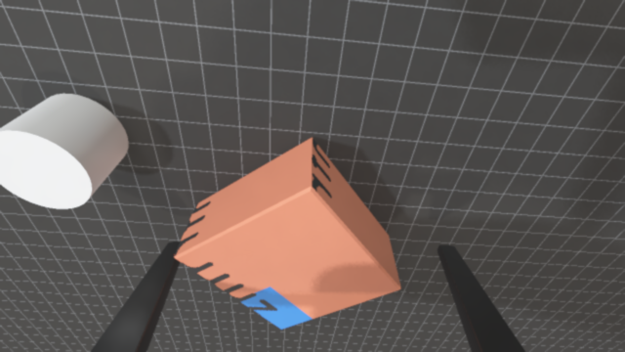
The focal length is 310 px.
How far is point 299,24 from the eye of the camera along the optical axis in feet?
0.293

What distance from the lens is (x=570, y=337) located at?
203 millimetres

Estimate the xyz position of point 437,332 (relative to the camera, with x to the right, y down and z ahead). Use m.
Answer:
(0.080, 0.100, 0.200)

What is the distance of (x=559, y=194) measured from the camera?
12.8 centimetres

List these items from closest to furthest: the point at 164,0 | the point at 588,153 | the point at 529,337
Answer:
the point at 164,0, the point at 588,153, the point at 529,337

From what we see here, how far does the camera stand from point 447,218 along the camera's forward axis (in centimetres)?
13.7

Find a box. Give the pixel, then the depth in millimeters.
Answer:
[291, 241], 104 millimeters

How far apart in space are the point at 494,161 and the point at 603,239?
0.256 ft

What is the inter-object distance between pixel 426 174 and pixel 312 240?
2.06 inches

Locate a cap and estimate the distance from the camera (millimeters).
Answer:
[61, 151], 87 millimeters

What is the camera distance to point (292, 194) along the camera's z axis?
0.305 feet

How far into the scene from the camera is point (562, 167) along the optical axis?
11.9 cm

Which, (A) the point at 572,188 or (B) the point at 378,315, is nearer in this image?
(A) the point at 572,188

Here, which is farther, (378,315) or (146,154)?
(378,315)

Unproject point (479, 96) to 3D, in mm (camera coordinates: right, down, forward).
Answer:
(54, -26, 102)

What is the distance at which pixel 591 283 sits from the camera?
0.166m

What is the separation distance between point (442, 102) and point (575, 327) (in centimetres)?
19.1

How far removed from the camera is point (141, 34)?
0.299 feet

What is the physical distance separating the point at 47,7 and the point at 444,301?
21.0 cm
